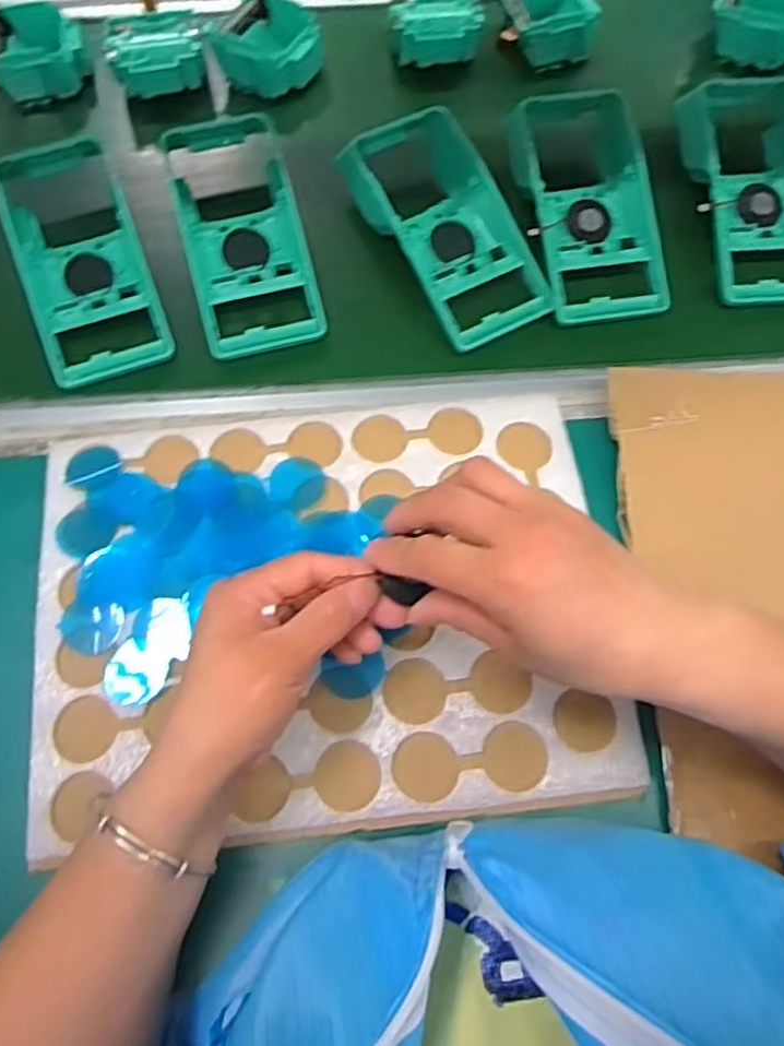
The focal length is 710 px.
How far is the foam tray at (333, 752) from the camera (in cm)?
40.4
